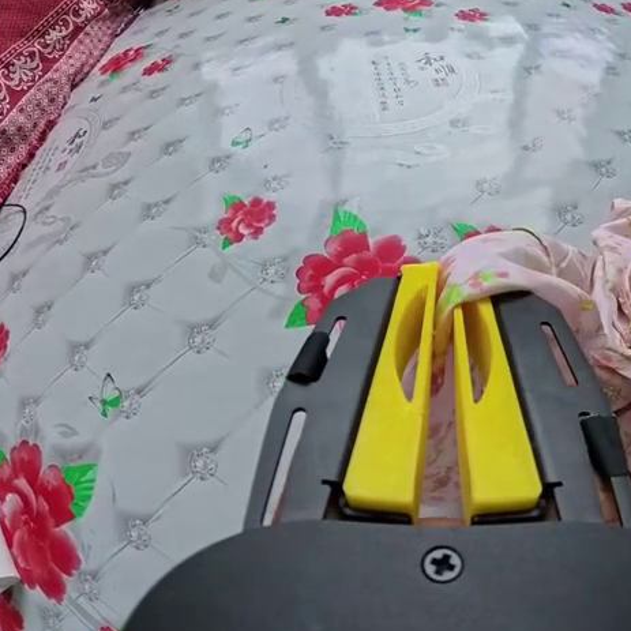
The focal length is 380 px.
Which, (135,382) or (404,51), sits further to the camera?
(404,51)

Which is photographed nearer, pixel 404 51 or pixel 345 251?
pixel 345 251

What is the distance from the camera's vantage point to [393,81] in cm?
61.2

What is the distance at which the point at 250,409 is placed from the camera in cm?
42.2

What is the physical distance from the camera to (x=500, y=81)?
1.843ft

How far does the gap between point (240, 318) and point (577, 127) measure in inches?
23.68

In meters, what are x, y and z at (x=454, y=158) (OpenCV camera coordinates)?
(0.194, -0.230, 0.500)

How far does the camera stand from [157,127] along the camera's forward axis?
2.269 feet

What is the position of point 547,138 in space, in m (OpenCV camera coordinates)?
(0.352, -0.282, 0.481)

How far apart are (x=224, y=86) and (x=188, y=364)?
0.565 meters

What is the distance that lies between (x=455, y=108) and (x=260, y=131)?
1.097 ft

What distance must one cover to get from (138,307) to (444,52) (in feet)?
2.358

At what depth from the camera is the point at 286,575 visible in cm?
5.3

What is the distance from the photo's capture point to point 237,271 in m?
0.499

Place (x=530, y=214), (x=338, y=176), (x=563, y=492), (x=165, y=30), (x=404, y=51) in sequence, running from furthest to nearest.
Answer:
(x=165, y=30) → (x=404, y=51) → (x=338, y=176) → (x=530, y=214) → (x=563, y=492)

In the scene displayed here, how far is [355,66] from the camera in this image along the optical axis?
2.147ft

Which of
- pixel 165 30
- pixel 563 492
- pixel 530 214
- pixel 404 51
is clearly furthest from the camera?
pixel 165 30

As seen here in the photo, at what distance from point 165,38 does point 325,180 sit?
820mm

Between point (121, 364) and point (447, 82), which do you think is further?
point (447, 82)

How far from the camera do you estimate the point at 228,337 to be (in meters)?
0.464

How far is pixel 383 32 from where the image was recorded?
2.306 feet

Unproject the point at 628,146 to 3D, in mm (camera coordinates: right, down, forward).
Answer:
(502, -279, 439)

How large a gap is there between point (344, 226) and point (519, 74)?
48.6cm
